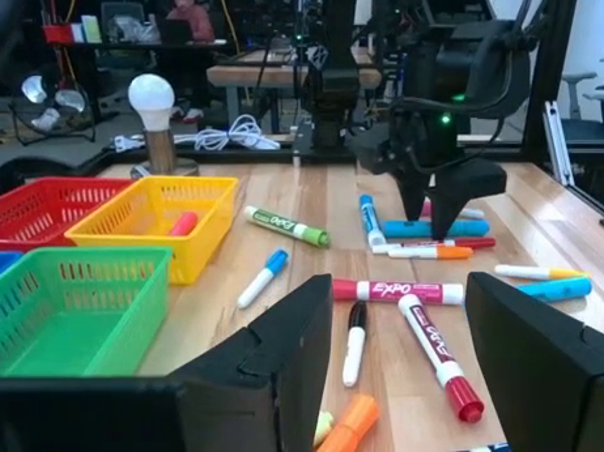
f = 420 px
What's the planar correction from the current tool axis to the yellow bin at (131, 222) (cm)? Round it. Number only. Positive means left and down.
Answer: (26, 10)
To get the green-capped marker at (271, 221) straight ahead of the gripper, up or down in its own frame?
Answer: down
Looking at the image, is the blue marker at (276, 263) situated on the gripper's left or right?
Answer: left
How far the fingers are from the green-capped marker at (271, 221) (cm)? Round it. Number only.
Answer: 40
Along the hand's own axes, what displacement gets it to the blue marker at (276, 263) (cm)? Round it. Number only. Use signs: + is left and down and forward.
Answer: (10, 12, 28)
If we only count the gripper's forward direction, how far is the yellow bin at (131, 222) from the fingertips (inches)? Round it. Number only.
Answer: 13
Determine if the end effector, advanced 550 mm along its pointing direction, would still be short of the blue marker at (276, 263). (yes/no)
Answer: no
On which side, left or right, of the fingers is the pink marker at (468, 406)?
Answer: right
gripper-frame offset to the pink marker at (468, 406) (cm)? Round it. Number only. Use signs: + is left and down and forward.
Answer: (-5, 14, 11)
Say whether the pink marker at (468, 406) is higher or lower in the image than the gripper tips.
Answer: lower
